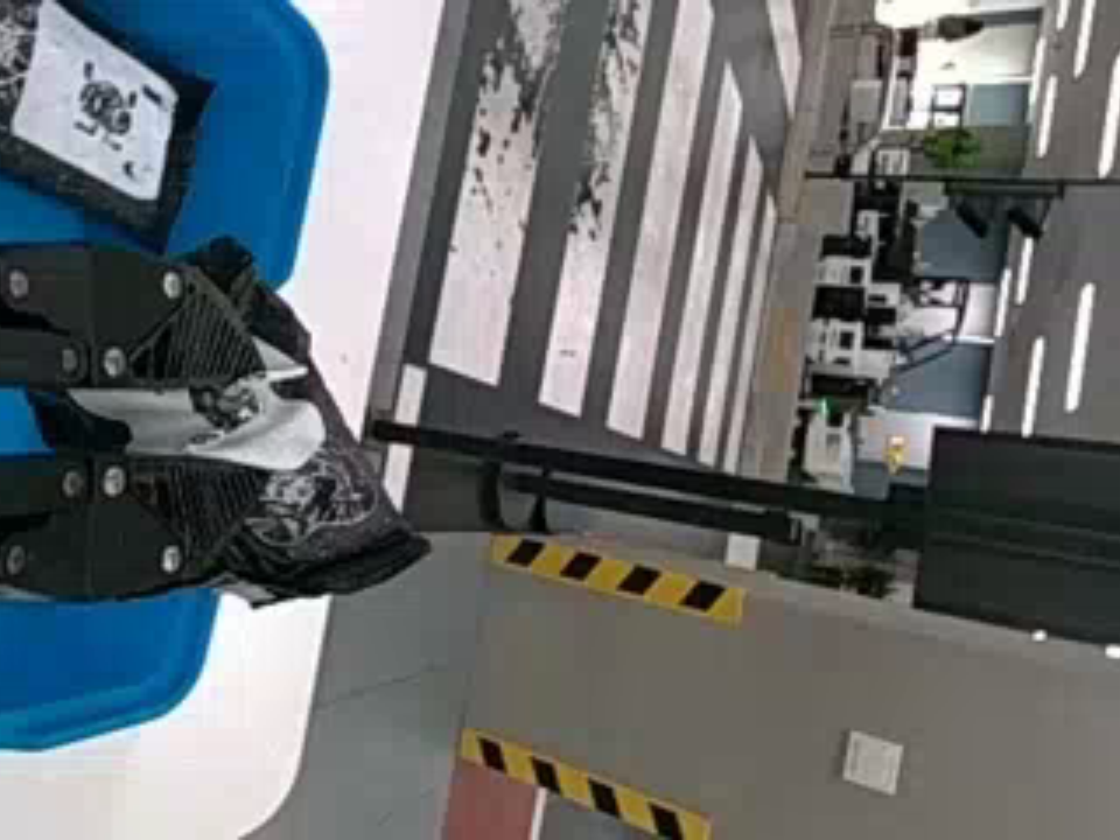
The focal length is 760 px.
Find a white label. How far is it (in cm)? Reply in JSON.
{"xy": [96, 113], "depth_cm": 30.9}
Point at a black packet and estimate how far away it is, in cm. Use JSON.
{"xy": [12, 82], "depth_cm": 27.8}
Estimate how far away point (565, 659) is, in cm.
228.8
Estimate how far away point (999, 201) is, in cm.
589.4
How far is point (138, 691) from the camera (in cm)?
32.8
